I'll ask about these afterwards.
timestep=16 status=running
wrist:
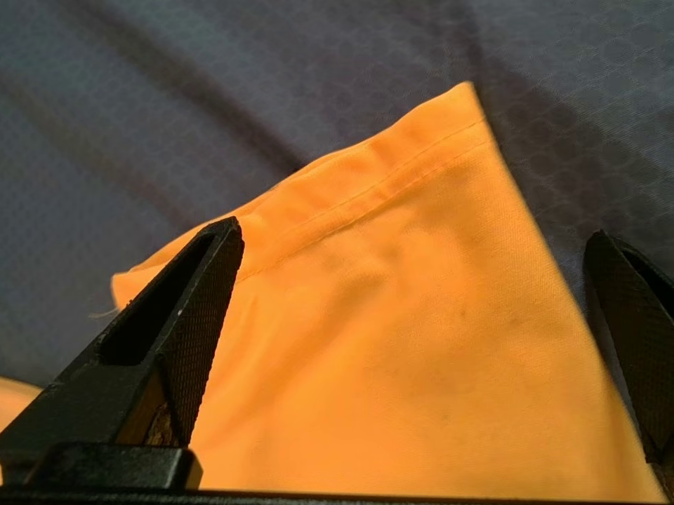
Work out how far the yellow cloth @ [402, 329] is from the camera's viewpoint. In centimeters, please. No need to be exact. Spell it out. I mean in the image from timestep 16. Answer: Fourteen centimetres.
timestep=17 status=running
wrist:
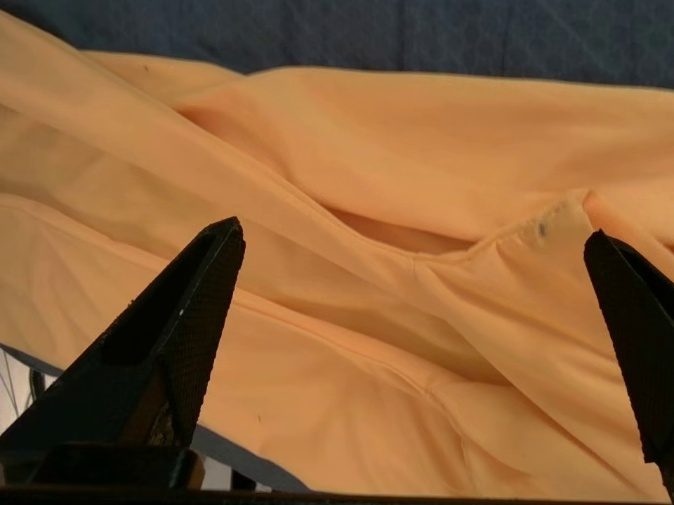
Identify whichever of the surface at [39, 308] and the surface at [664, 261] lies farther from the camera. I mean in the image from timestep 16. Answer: The surface at [39, 308].
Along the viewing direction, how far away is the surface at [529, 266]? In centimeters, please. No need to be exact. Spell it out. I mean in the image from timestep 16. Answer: Twelve centimetres.
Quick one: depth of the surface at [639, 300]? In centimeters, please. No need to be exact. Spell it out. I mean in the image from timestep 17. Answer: Nine centimetres.
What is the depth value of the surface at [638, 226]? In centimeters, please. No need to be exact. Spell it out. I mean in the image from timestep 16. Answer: Eleven centimetres.
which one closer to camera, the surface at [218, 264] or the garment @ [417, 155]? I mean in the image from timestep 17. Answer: The surface at [218, 264].
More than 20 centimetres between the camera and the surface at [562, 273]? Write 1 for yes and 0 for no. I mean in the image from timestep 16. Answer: 0
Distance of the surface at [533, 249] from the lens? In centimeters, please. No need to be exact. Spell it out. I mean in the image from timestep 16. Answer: Twelve centimetres.
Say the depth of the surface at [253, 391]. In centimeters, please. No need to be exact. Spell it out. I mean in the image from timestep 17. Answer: Twenty-four centimetres.
